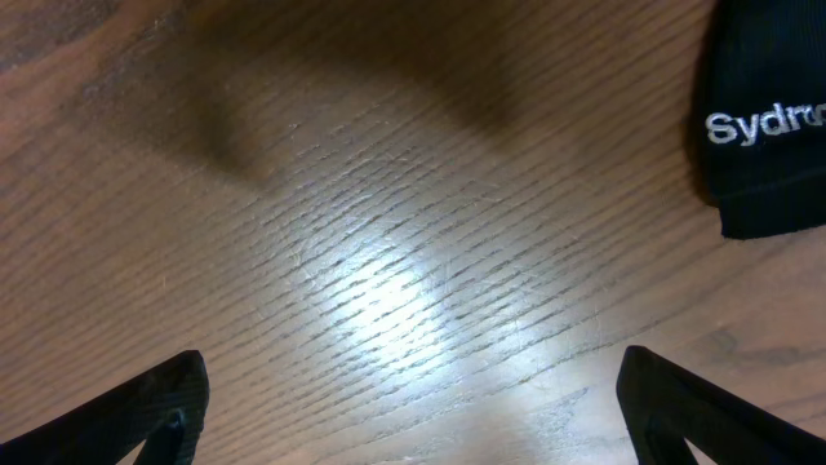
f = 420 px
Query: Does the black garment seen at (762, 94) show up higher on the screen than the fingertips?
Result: Yes
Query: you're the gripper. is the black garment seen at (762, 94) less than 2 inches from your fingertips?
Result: No
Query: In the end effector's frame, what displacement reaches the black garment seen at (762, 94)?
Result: 4.0 inches right, then 2.2 inches up, then 2.2 inches forward
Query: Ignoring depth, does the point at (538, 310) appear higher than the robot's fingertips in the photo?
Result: Yes
